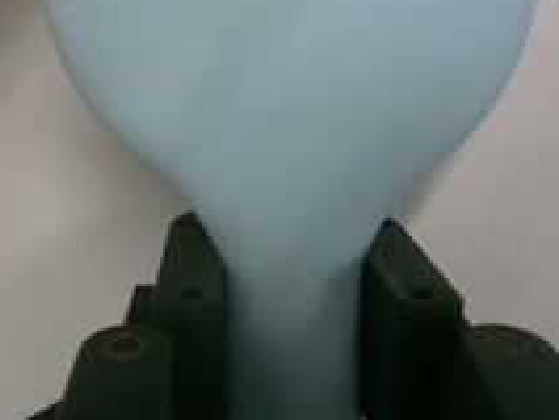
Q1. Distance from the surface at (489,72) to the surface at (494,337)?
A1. 34 millimeters

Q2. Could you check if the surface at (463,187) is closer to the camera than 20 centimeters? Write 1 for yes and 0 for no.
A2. 1

